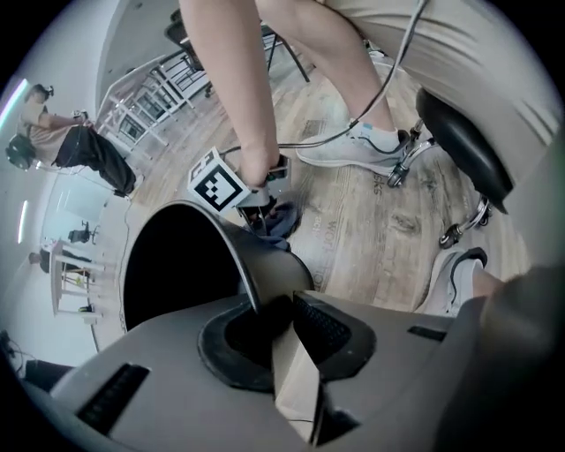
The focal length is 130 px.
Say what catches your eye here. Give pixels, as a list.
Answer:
- trash bin (257,264)

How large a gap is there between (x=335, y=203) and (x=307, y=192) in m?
0.08

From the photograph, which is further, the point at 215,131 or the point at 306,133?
the point at 215,131

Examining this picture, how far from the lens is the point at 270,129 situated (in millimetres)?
192

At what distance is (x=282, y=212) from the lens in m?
0.32

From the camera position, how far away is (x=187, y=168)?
616 millimetres

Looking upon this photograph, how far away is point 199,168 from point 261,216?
5.31 inches

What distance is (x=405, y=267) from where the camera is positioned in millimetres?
230

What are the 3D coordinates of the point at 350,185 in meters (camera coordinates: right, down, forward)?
(0.179, -0.106, 0.327)

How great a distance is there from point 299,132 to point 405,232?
18.71 inches

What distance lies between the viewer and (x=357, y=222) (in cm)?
29.5

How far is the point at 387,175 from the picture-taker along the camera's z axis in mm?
295

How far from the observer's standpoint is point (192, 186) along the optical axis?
6.37 inches

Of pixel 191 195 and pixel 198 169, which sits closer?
pixel 198 169

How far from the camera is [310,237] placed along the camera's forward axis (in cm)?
31.5

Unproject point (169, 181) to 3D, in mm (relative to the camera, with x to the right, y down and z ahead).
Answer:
(-691, -269, 644)

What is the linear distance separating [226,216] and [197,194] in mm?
247

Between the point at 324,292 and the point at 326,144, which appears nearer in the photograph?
the point at 324,292
